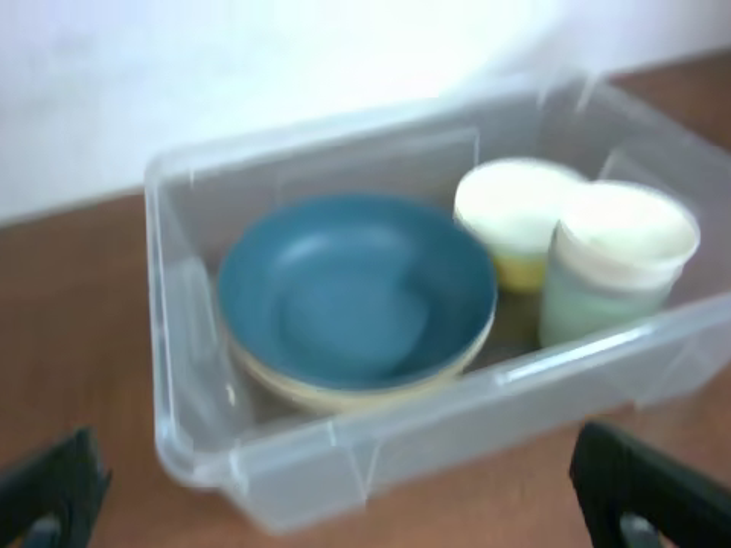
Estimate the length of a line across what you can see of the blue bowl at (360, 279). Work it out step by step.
Physical span: about 19.9 cm
Edges: (218, 293), (495, 293)
Span in the image = 495 - 218 = 277 px
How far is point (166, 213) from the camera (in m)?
0.36
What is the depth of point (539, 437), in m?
0.34
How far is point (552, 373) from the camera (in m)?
0.23
